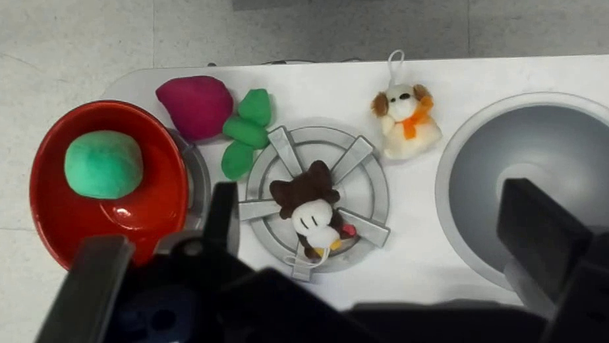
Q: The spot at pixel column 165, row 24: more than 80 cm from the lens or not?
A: Yes.
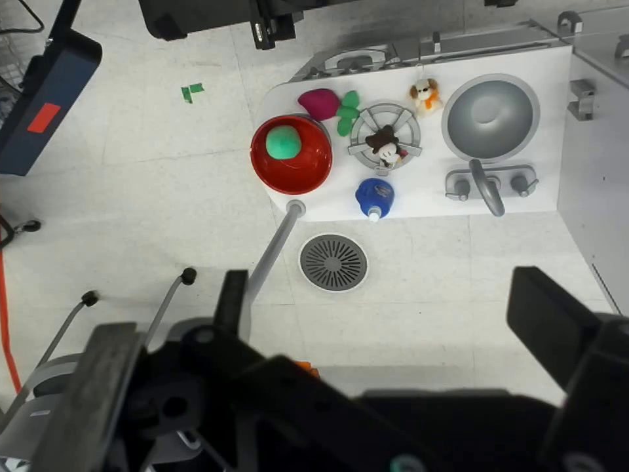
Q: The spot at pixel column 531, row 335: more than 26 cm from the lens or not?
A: No.
